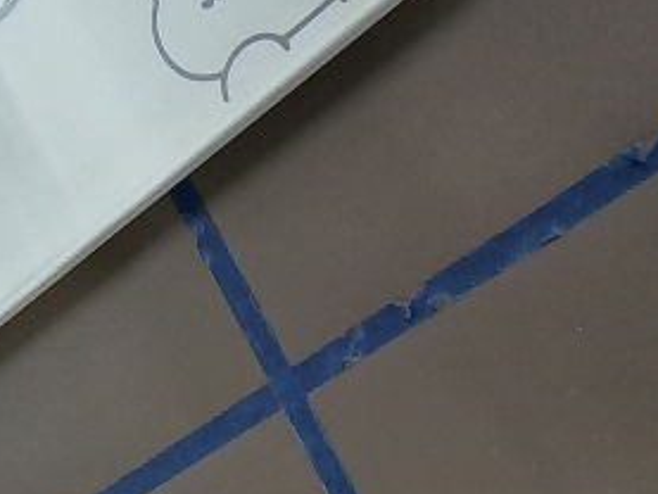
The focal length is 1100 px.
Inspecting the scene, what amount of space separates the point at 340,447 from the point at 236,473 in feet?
0.136

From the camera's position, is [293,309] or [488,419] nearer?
[488,419]

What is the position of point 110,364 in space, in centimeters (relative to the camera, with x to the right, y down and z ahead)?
(-7.6, 4.1, 38.3)

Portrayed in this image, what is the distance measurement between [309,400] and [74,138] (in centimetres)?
12.5

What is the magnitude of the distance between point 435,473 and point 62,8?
203mm

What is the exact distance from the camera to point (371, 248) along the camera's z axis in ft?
1.090

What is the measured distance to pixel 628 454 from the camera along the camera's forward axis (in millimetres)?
295

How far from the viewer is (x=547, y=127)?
0.305m

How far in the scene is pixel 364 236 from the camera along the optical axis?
33.3cm

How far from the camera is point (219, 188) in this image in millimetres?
358

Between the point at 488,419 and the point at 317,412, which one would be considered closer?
the point at 488,419

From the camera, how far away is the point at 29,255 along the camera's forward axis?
0.398 metres

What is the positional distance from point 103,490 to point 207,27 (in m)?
0.164

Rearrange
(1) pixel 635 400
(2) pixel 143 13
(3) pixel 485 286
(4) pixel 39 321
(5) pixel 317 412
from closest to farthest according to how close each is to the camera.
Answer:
(1) pixel 635 400
(3) pixel 485 286
(5) pixel 317 412
(2) pixel 143 13
(4) pixel 39 321

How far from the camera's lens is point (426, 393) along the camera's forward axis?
32.4 cm

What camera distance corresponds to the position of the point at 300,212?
344 mm

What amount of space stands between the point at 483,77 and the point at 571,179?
3.9 centimetres

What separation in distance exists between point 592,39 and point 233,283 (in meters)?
0.134

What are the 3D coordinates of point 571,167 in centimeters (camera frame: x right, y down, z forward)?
(6.6, -2.1, 30.2)

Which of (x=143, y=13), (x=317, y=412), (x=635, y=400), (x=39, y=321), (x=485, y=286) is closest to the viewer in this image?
(x=635, y=400)

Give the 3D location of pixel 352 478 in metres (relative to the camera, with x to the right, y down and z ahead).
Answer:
(0.007, 0.072, 0.337)

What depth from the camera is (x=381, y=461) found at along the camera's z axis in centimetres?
33.2

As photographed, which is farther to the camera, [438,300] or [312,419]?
[312,419]
